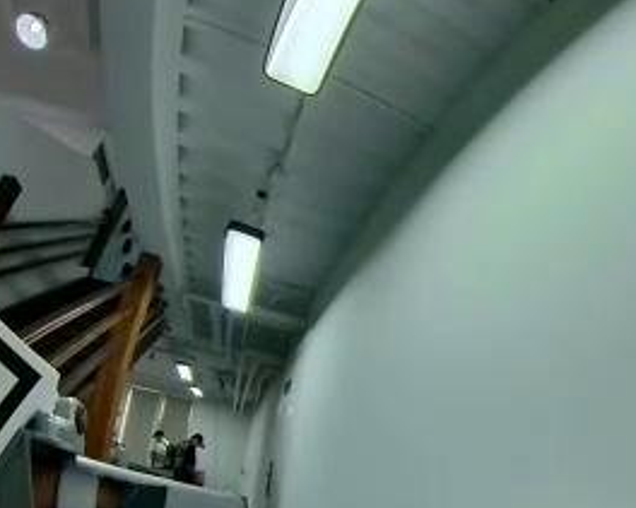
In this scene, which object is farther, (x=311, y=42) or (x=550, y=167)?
(x=311, y=42)

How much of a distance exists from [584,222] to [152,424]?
7272mm

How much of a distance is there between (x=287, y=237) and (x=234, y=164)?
25.97 inches

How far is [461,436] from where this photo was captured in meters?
0.591

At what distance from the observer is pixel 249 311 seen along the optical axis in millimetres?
3055

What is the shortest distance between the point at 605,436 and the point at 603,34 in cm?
86.7

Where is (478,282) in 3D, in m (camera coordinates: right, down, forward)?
(0.340, 0.053, 0.747)

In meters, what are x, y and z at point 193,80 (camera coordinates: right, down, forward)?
(-0.585, -0.774, 1.750)

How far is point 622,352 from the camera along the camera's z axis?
12.79 inches

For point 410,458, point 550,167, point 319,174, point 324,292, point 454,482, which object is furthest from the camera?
point 324,292

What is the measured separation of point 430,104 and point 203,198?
4.997 feet

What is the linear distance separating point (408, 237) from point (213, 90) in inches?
44.82

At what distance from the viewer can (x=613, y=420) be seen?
298 mm

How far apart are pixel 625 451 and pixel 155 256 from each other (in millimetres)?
2905

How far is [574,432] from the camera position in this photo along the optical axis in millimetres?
346

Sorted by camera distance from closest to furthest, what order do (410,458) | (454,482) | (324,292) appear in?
(454,482) < (410,458) < (324,292)

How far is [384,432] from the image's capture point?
95.5 centimetres

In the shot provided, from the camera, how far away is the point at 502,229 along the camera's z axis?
0.731m

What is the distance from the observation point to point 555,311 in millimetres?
478

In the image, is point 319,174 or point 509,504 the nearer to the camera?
point 509,504

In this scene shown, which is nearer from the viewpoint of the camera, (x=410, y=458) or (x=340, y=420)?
(x=410, y=458)

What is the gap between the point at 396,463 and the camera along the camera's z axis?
2.681 ft

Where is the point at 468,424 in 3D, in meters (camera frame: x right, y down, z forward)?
(0.264, 0.316, 0.587)
